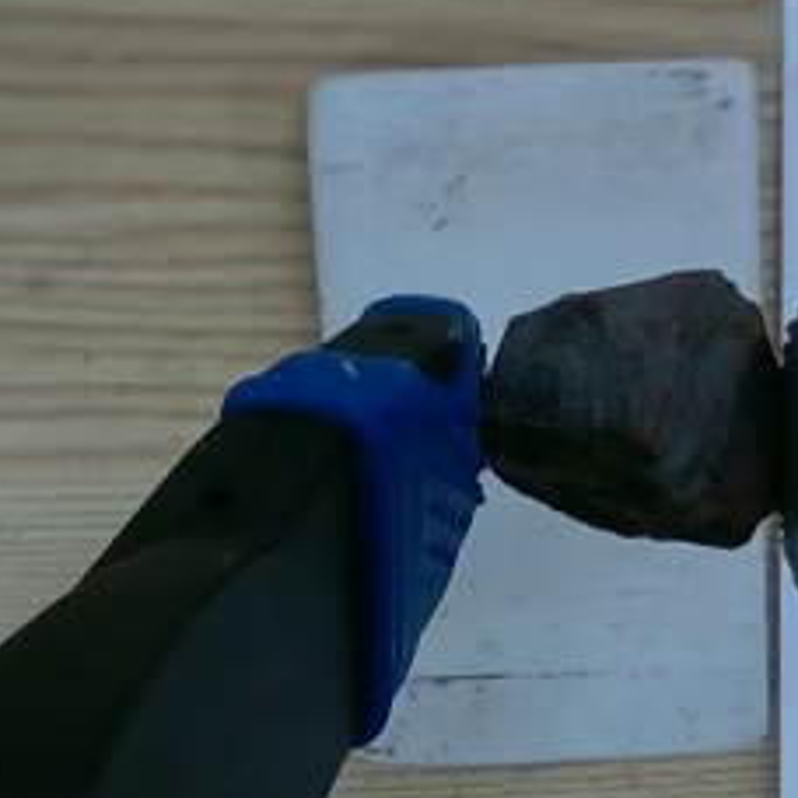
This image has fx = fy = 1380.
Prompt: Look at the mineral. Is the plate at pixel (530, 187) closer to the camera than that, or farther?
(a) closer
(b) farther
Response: (b)

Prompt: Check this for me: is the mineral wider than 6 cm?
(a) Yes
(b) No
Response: (b)

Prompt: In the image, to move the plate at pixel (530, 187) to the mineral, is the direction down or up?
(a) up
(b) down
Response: (b)

